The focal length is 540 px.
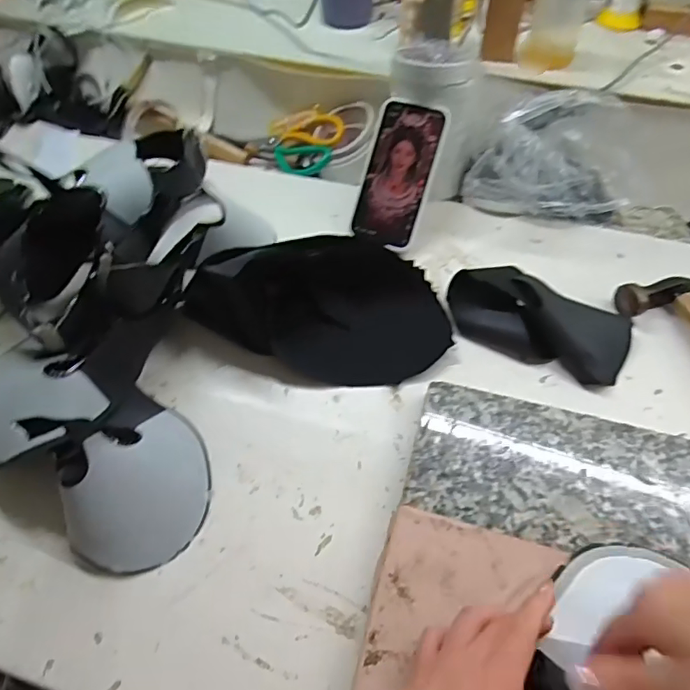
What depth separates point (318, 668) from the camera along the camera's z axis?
1.259 ft

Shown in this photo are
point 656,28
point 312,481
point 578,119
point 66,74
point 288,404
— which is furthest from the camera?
point 66,74

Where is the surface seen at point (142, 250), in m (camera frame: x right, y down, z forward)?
(-0.217, -0.101, 0.577)

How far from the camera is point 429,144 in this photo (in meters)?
0.614

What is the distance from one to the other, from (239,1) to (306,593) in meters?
0.876

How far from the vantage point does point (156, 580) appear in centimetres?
42.1

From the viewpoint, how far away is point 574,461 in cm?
44.8

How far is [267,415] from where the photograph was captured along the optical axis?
509 mm

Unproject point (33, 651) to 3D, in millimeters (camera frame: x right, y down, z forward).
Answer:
(-224, 221, 388)

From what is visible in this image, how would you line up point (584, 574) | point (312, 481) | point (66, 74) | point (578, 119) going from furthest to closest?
1. point (66, 74)
2. point (578, 119)
3. point (312, 481)
4. point (584, 574)

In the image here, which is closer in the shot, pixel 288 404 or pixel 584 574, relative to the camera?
pixel 584 574

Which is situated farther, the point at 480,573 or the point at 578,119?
the point at 578,119

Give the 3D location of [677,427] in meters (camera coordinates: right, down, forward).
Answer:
(0.301, 0.075, 0.488)

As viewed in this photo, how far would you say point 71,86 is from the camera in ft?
2.813

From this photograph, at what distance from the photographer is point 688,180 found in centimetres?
68.5

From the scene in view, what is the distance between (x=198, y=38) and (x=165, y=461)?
2.161 feet

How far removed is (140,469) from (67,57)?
28.79 inches

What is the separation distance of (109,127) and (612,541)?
850 mm

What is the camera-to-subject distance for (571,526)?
416 millimetres

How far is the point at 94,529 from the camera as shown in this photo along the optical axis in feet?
1.382

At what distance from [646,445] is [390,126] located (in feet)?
1.413

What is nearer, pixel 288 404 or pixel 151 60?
pixel 288 404

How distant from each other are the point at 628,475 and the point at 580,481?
0.131ft
